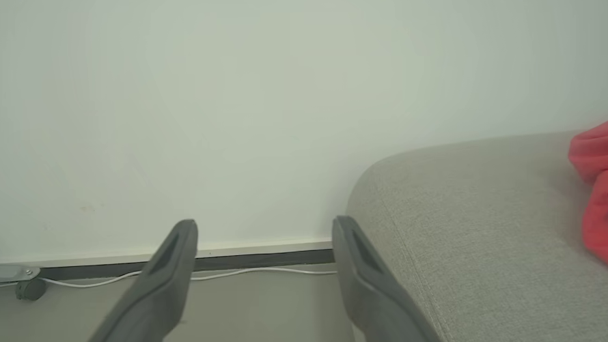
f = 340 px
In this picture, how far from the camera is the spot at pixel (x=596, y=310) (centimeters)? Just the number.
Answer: 23.9
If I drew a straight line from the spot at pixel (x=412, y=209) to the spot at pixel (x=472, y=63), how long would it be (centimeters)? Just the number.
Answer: 36.5
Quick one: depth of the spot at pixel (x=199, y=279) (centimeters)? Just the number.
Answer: 78.8
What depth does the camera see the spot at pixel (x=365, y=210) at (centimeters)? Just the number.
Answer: 46.6
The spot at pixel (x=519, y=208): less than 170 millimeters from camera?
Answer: no
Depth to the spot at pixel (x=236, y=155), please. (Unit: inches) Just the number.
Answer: 27.0
